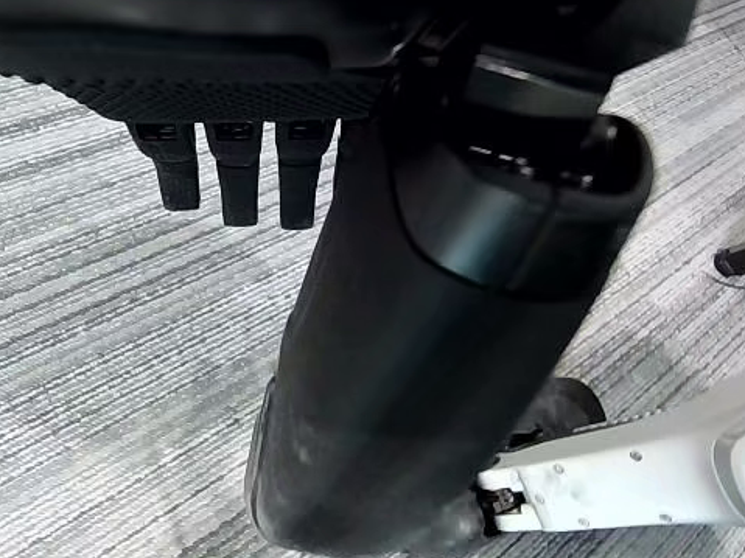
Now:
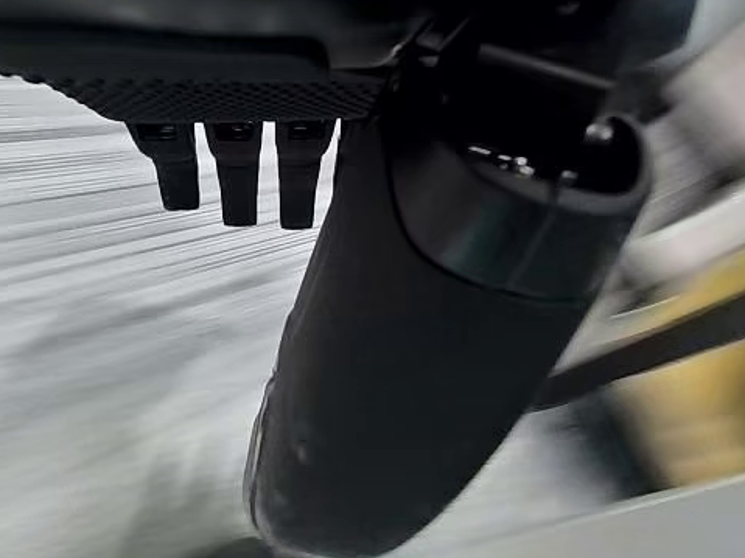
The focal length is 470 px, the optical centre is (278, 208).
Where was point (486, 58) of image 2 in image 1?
on the gripper
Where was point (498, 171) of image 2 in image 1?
on the gripper
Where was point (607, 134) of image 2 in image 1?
on the gripper
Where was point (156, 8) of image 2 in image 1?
on the gripper
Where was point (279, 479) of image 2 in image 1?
on the gripper
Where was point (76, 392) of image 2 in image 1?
hidden
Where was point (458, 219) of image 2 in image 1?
on the gripper
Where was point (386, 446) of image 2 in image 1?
on the gripper
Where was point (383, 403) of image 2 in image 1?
on the gripper
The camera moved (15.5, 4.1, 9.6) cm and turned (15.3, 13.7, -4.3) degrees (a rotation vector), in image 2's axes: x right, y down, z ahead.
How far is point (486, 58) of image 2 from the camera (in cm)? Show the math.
Same point in image 1: it moves with the camera, so can't triangulate
Depth by eye ≈ 5.5 cm
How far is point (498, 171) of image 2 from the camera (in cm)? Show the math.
Same point in image 1: it moves with the camera, so can't triangulate
Depth by eye ≈ 5.5 cm
